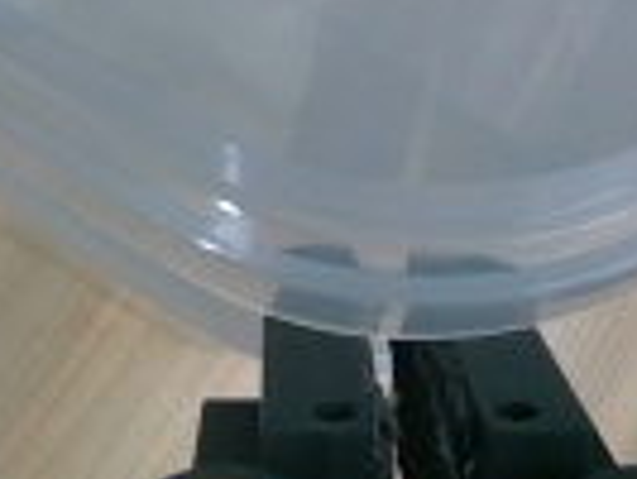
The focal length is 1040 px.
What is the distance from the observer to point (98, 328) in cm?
22.0

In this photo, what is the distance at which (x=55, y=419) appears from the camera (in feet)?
0.708

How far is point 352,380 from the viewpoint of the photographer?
0.094 m

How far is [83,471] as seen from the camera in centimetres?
21.6

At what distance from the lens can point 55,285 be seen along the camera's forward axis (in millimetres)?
219

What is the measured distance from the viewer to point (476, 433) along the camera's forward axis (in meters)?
0.085

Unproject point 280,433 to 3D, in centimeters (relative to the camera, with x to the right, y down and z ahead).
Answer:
(-0.3, 1.6, 8.5)

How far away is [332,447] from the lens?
84 millimetres

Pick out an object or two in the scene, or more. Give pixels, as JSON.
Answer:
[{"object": "box", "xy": [342, 50]}]

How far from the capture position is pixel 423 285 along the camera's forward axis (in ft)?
0.364
